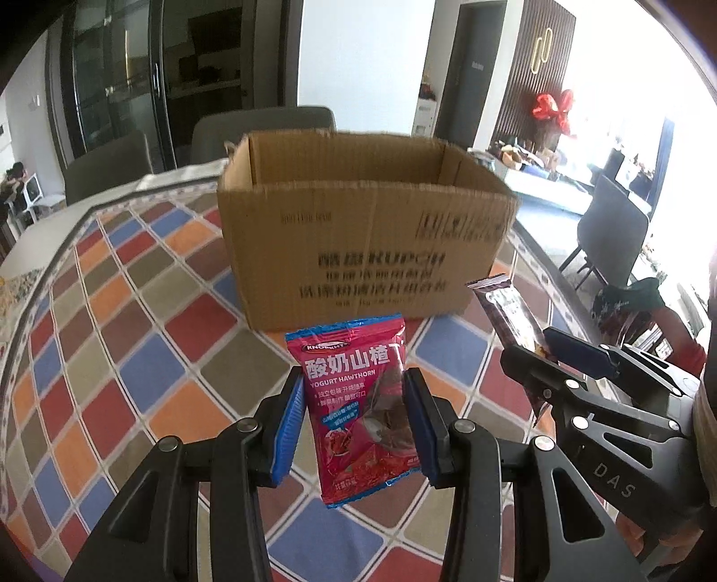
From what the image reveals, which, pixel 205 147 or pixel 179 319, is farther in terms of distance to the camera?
pixel 205 147

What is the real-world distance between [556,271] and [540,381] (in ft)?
1.24

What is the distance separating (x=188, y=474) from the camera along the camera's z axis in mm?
61

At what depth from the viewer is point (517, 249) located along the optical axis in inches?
15.60

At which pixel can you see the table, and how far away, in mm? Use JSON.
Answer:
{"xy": [134, 340], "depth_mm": 228}

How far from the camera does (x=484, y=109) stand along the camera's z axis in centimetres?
187.2

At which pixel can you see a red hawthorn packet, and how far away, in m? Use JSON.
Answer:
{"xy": [359, 403], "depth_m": 0.111}

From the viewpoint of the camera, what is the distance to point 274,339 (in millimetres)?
253

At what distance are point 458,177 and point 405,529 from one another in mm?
338

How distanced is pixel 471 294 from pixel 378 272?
0.11 metres

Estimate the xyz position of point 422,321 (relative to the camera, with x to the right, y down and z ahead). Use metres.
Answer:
(0.071, 0.018, 0.283)

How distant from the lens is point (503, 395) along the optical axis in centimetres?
23.5

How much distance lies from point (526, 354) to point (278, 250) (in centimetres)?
16.5

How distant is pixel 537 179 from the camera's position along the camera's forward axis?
5.993 feet

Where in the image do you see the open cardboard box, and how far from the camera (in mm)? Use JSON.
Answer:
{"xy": [368, 251], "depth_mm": 195}

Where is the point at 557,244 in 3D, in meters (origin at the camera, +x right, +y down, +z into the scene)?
(1.691, -0.508, 1.819)

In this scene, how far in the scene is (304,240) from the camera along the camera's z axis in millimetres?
178

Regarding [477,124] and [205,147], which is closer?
[205,147]

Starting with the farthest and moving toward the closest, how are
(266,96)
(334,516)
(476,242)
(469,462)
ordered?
(266,96), (476,242), (334,516), (469,462)

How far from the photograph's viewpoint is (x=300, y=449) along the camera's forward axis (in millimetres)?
191
